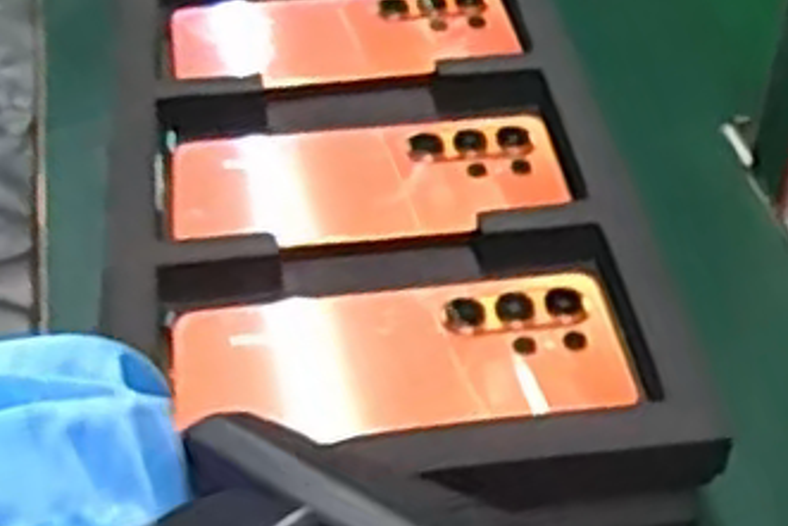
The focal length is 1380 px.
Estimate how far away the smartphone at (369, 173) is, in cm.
61.2
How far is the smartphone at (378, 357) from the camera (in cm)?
53.1
